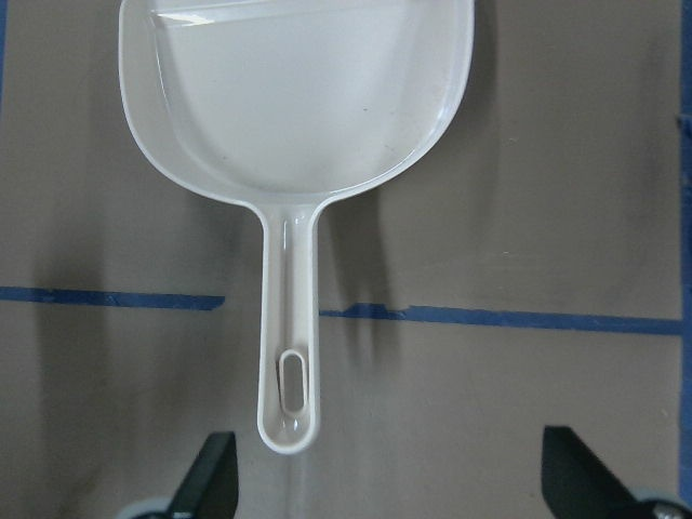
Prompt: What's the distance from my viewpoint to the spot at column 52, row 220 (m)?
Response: Close to 0.31 metres.

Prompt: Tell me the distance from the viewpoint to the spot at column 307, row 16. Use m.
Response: 0.30 metres.

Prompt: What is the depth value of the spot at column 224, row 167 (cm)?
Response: About 30 centimetres.

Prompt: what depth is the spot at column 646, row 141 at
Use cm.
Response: It's about 28 centimetres away.

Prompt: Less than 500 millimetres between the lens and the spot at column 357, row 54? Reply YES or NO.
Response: YES

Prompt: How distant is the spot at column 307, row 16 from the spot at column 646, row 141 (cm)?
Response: It's about 21 centimetres.

